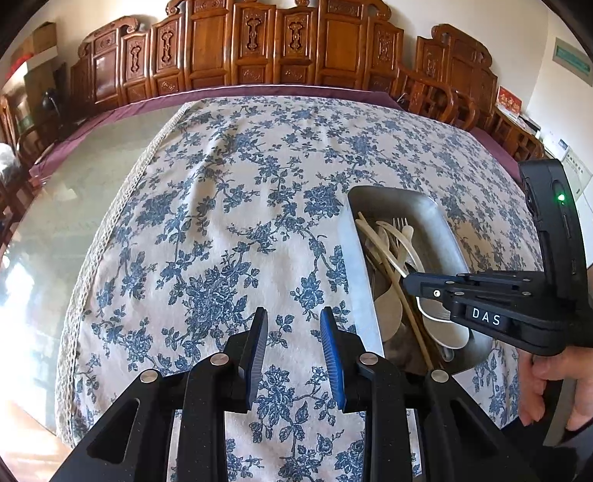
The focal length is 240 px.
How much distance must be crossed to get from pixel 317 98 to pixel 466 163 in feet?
1.45

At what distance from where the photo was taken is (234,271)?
23.9 centimetres

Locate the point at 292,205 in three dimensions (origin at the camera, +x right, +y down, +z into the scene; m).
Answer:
(-0.005, -0.046, 0.306)

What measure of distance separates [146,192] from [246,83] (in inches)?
42.49

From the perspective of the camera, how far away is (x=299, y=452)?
13.6cm

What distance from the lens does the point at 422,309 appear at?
187 mm

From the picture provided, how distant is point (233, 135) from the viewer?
42.1 cm

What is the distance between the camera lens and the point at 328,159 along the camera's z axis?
38.1cm

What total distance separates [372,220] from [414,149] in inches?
11.91

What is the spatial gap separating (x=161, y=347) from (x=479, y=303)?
25.4cm

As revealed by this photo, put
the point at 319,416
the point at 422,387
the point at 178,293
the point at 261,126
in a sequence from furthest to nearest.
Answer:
the point at 261,126 → the point at 178,293 → the point at 319,416 → the point at 422,387

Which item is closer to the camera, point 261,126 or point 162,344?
point 162,344

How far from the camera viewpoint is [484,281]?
159 millimetres

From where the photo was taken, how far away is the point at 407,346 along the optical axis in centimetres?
19.7

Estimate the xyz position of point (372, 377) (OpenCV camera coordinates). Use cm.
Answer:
(2.5, 4.5, 6.6)

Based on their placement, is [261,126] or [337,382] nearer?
[337,382]

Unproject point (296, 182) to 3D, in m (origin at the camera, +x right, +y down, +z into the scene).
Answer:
(0.001, -0.085, 0.337)

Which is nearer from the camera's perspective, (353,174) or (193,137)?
(353,174)

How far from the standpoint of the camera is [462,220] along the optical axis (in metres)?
0.32

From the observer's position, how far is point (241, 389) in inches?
2.57

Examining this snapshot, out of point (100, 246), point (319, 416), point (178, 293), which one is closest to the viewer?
point (319, 416)

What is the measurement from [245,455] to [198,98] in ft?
3.96

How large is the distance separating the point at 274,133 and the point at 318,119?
0.14 meters
